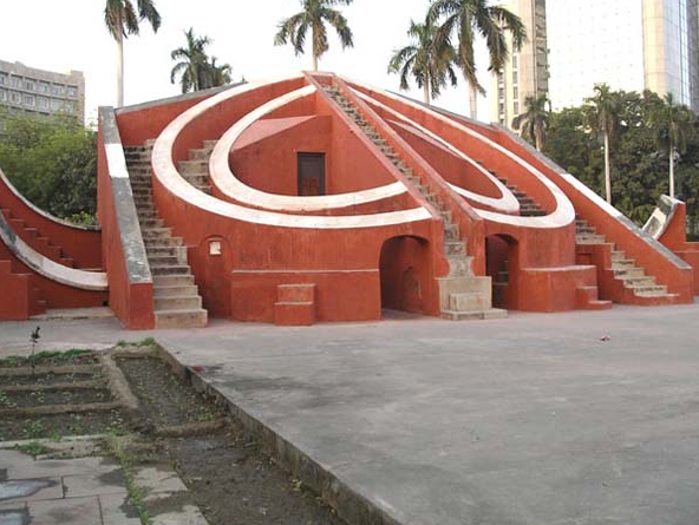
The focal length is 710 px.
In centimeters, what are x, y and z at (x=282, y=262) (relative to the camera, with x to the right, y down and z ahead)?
(-94, 0, 997)

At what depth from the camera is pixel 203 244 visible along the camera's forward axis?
1042 centimetres

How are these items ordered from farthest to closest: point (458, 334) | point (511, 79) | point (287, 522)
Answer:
1. point (511, 79)
2. point (458, 334)
3. point (287, 522)

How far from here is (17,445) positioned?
13.1ft

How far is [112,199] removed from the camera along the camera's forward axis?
10984mm

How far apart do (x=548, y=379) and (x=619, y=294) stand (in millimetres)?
8225

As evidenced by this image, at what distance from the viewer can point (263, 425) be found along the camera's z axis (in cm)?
395

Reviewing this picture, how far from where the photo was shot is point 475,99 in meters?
24.4

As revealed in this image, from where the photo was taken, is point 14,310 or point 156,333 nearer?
point 156,333

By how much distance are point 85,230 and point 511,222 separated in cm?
908

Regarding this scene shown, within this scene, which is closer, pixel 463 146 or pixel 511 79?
pixel 463 146

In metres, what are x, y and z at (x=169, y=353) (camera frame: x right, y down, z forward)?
(-1.72, 0.87, 6.75)

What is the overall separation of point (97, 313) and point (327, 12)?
18.7 metres

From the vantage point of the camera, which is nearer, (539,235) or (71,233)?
(539,235)

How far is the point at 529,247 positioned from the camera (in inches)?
449

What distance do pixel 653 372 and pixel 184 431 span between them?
11.7 feet

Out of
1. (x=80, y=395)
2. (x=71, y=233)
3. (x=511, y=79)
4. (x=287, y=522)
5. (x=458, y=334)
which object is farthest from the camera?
(x=511, y=79)

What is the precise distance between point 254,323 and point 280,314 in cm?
43

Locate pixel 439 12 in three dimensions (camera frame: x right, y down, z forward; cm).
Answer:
(303, -841, 2375)

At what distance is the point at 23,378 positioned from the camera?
6070mm

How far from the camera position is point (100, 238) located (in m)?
15.1

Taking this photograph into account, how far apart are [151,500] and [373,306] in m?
7.06

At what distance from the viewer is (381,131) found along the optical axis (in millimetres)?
14317
